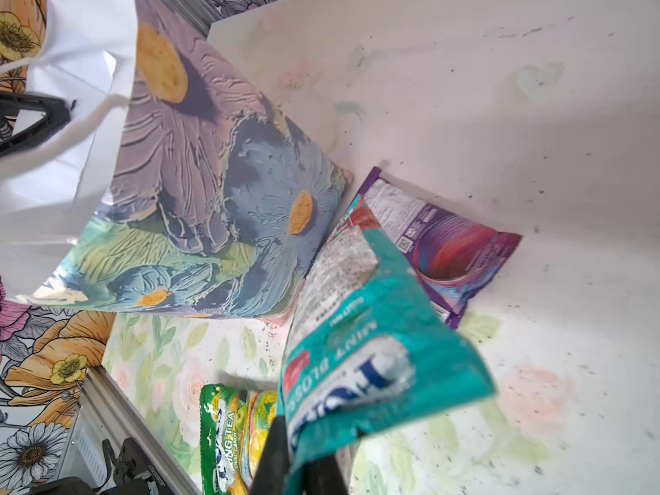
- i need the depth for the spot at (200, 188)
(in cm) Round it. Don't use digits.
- Fifteen centimetres
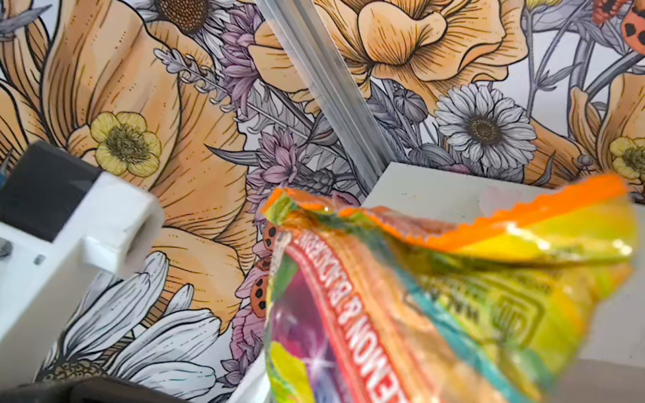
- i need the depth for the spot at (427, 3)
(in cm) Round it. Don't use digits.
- Forty-three centimetres
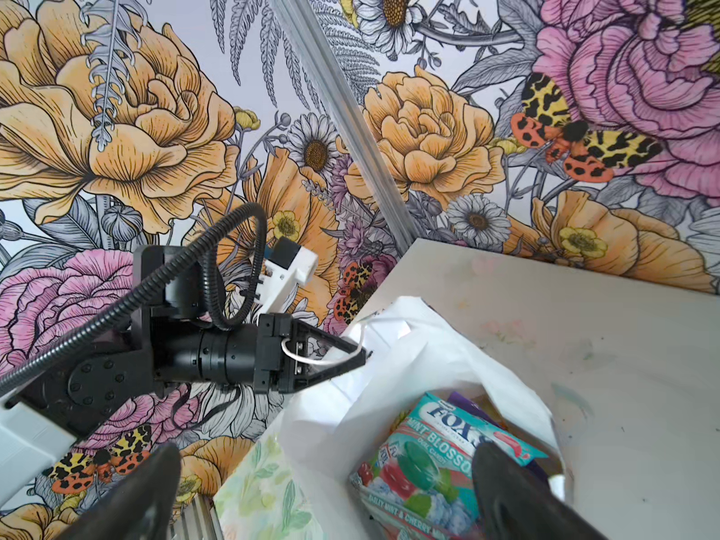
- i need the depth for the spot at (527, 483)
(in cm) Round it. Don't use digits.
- Seven centimetres
